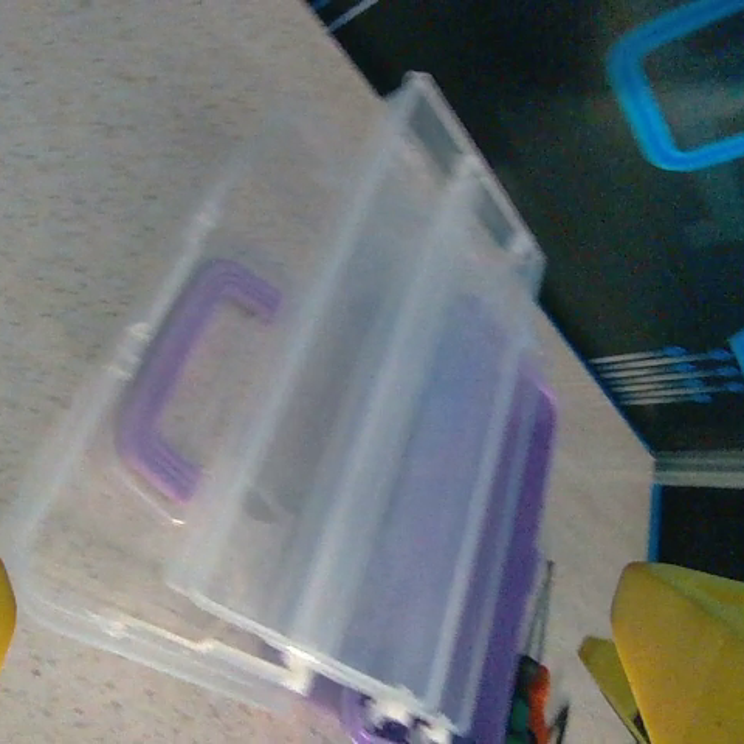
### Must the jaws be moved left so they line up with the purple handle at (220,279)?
yes

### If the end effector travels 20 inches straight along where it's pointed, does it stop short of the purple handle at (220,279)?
no

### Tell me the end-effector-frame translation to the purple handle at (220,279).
left: 2.0 inches; down: 1.4 inches; forward: 10.0 inches

